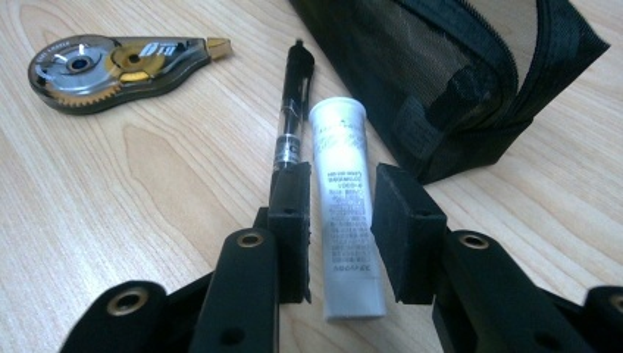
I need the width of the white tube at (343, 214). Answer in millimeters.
The real-world width of the white tube at (343, 214) is close to 16mm.
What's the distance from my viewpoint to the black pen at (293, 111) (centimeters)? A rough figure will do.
Along the camera's viewing axis, the black pen at (293, 111) is 16cm out.
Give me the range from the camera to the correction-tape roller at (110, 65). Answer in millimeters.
From where the picture was taken, the correction-tape roller at (110, 65) is about 168mm away.
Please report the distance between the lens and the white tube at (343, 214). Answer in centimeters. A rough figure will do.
The camera sees the white tube at (343, 214) at a depth of 10cm.
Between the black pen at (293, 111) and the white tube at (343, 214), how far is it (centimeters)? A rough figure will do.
The white tube at (343, 214) and the black pen at (293, 111) are 8cm apart.
